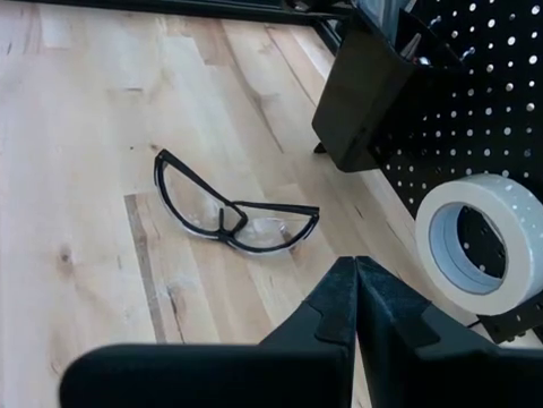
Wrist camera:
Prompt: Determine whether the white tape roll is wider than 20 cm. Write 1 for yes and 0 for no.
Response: 0

